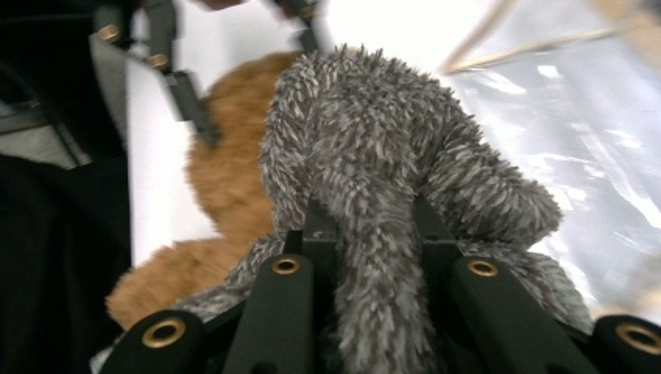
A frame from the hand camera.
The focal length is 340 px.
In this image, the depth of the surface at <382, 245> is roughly 7 cm.
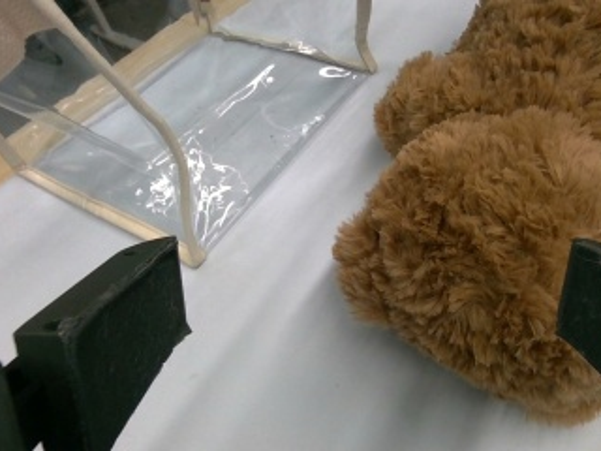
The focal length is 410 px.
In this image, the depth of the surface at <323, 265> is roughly 27 cm.
